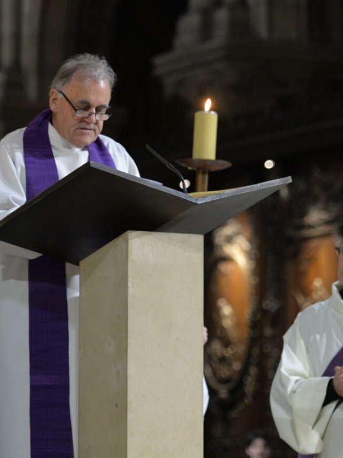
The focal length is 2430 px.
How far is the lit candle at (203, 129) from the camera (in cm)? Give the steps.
Edges: (207, 99), (204, 160)
Actual span across the view ≈ 21.6 cm
Apparent span = √((207 - 204)² + (160 - 99)²) = 61 px
Distance from the camera = focal length × actual span / apparent span = 2430 × 21.6 / 61 = 860.5 cm
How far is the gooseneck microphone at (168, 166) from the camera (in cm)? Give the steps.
Edges: (146, 144), (187, 192)
Actual span across the view ≈ 17.5 cm
Apparent span = √((187 - 146)² + (192 - 144)²) = 63 px
Distance from the camera = focal length × actual span / apparent span = 2430 × 17.5 / 63 = 675.0 cm
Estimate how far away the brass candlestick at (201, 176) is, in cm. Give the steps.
Edges: (176, 162), (231, 165)
Actual span across the view ≈ 19.4 cm
Apparent span = √((231 - 176)² + (165 - 162)²) = 55 px
Distance from the camera = focal length × actual span / apparent span = 2430 × 19.4 / 55 = 857.1 cm
